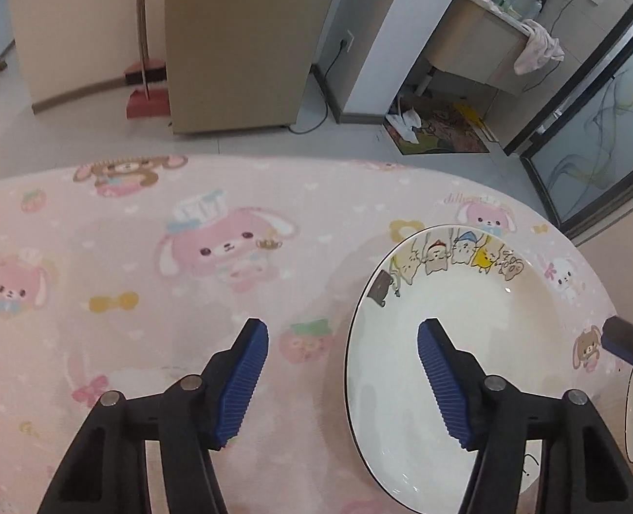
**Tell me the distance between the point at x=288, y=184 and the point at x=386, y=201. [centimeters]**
7.8

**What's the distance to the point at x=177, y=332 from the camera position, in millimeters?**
153

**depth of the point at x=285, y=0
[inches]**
25.1

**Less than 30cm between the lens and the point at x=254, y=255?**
Yes.

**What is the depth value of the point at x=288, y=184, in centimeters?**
21.3

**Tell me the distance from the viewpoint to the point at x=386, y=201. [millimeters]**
230

